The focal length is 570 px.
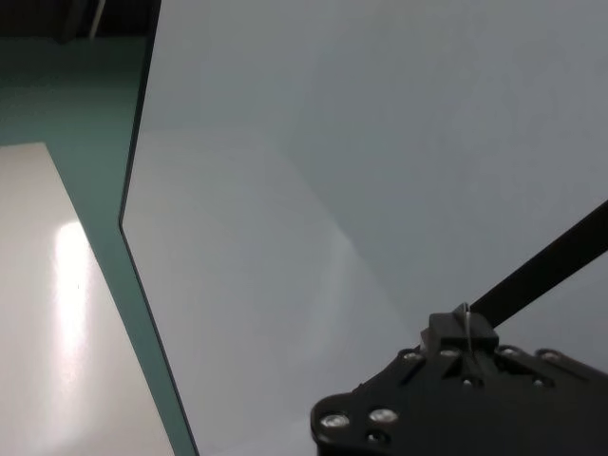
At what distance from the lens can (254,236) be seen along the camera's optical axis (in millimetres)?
507

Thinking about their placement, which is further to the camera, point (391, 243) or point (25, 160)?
point (25, 160)

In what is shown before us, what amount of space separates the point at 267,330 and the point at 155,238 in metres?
0.35

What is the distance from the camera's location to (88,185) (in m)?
2.12

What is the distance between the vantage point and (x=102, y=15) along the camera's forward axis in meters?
2.65

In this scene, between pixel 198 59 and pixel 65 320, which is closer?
pixel 198 59

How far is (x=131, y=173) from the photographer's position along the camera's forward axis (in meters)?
0.85

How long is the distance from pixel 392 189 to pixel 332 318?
0.12 m

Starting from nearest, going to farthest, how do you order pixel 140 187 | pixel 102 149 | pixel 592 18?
pixel 592 18, pixel 140 187, pixel 102 149

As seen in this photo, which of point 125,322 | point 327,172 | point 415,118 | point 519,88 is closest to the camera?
point 519,88

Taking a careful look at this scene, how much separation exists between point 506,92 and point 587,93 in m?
0.04

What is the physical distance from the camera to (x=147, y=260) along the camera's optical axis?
2.861ft

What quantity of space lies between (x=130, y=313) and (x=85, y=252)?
31.1cm

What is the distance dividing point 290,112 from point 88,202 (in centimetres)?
183.3

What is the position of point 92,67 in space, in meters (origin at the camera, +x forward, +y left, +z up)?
(2.533, 0.963, 0.735)

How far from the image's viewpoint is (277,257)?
1.552 ft

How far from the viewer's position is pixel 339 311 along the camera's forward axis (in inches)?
15.77

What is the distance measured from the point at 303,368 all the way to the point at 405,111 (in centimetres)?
24.1

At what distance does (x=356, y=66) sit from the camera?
33.6cm

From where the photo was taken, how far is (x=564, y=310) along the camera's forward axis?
10.04 inches

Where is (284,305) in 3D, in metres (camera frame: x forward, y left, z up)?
(0.476, 0.024, -0.058)

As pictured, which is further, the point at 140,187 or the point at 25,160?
the point at 25,160

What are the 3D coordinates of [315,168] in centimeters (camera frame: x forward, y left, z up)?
(39.5, -0.2, 4.7)
